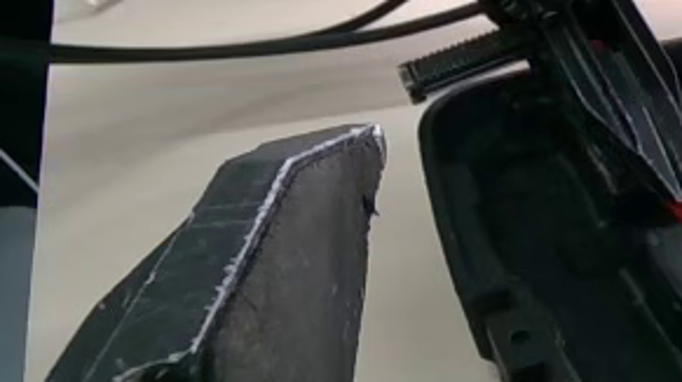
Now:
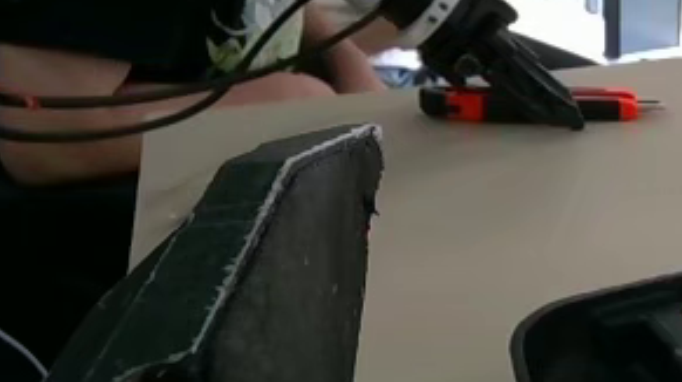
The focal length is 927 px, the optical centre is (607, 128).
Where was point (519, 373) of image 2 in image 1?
[425, 155]
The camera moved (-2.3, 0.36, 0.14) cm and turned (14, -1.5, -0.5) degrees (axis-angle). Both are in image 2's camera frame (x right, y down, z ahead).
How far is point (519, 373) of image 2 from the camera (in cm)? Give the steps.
In image 1: (425, 155)
Lens distortion: small
Corrected for the turn = (425, 155) rotated by (-14, 1.5, 0.5) degrees = (443, 386)
Parallax in x = 443 − 519 = -76 px
Pixels from centre = 443 − 607 = -164 px
Depth = (focal length × move right − pixels from centre × move ahead) / parallax = (927 × (-2.3) − (-164) × 0.14) / (-76) = (-2132.1 − (-22.96)) / (-76) = -2109.14 / (-76) = 27.8 cm
